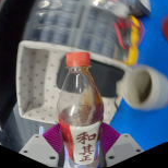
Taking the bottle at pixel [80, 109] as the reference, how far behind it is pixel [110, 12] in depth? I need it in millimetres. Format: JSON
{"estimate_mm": 158}

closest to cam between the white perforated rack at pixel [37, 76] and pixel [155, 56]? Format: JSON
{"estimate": "pixel [155, 56]"}

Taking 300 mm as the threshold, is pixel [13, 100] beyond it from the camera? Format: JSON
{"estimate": true}

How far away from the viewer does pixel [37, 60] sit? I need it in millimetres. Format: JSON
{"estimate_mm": 284}

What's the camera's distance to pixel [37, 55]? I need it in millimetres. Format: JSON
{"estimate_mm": 277}

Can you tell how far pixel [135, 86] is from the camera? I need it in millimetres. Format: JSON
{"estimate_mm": 181}

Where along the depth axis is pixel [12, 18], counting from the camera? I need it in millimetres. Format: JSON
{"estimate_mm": 189}

